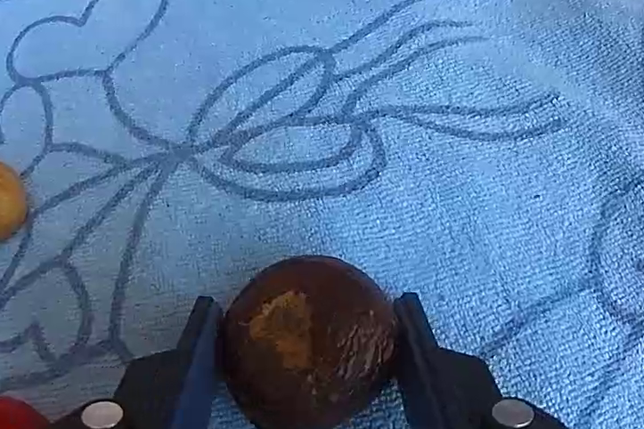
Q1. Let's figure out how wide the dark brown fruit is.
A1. 0.038 metres

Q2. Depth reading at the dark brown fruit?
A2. 0.102 metres

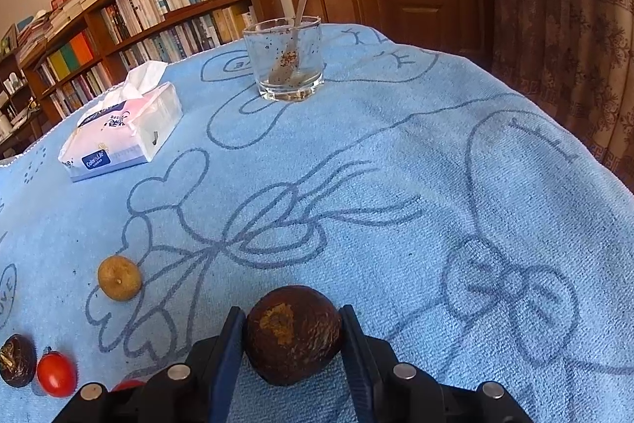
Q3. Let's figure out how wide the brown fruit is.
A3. 0.038 metres

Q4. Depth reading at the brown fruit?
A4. 0.103 metres

